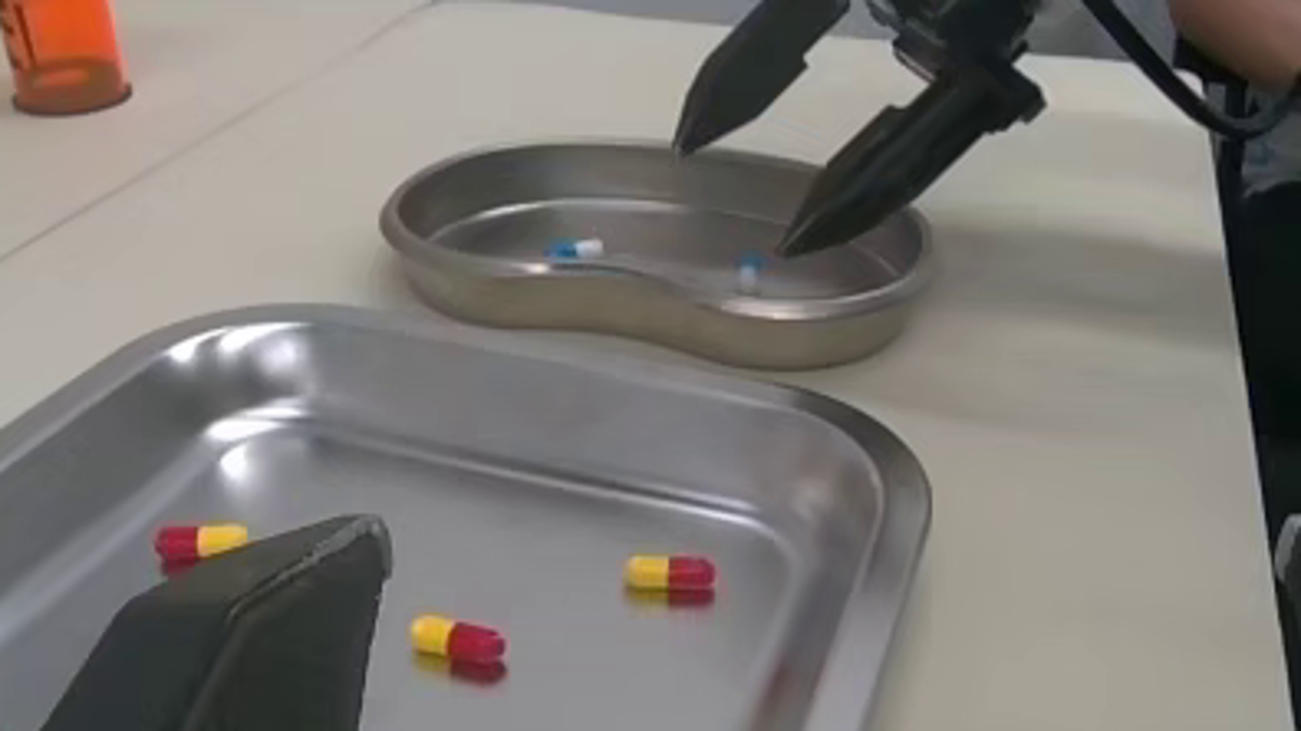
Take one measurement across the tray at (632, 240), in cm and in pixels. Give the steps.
Physical size ≈ 17.1 cm
Opposite edges: (388, 200), (925, 290)
Apparent size = √((925 − 388)² + (290 − 200)²) = 544 px
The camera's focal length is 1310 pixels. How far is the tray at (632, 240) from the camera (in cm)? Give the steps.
Distance from the camera = focal length × physical size ÷ apparent size = 1310 × 17.1 ÷ 544 = 41.2 cm
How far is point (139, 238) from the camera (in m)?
0.440
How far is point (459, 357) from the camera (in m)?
0.334
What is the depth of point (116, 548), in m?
0.301
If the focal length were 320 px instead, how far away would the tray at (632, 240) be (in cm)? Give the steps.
Distance from the camera = focal length × physical size ÷ apparent size = 320 × 17.1 ÷ 544 = 10.1 cm
